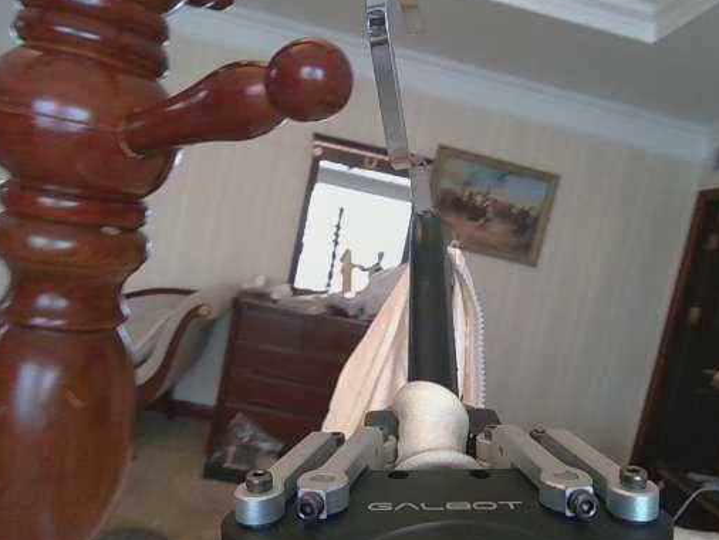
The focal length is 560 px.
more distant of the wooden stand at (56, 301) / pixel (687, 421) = pixel (687, 421)
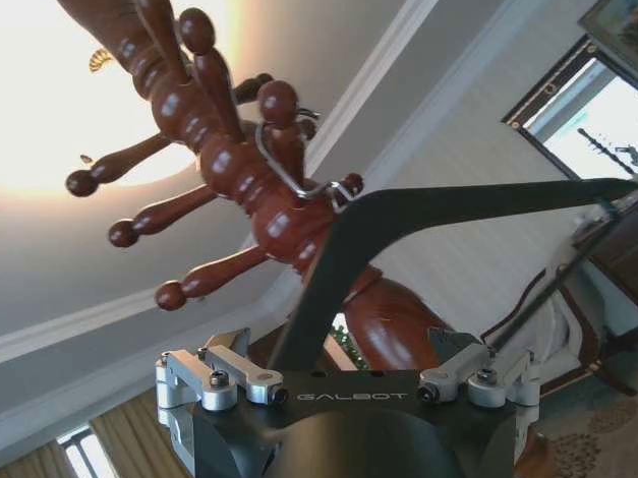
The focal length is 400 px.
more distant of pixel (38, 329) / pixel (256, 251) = pixel (38, 329)
